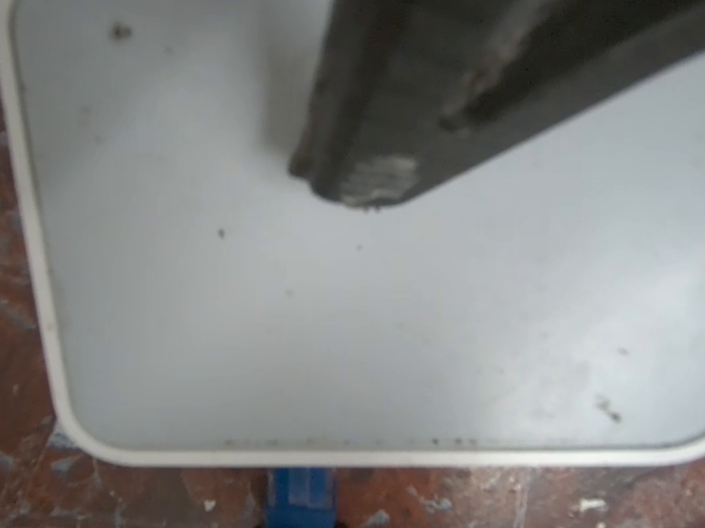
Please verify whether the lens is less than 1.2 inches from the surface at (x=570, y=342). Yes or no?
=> no
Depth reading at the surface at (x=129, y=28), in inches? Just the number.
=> 2.4
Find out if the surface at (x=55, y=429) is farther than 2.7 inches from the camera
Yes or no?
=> yes
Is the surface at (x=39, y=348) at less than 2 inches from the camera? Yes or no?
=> no
